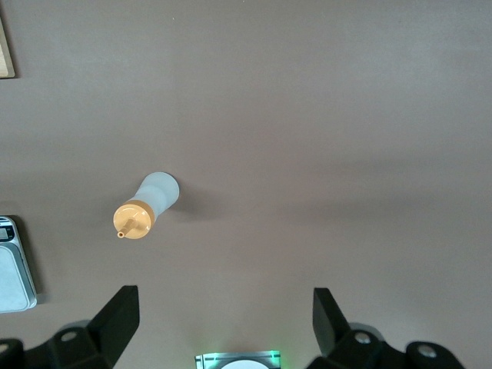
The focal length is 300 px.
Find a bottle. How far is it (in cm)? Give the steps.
Location: (135, 217)
Opposite edges: (133, 196), (156, 217)
Size in pixels = √((156 - 133)² + (217 - 196)²) = 31 px
Actual size ≈ 4.6 cm
Distance = focal length × actual size / size in pixels = 300 × 4.6 / 31 = 44.5 cm
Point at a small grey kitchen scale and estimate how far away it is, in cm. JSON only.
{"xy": [18, 291], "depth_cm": 57.9}
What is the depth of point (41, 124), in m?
0.530
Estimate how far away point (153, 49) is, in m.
0.499
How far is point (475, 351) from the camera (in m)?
0.690
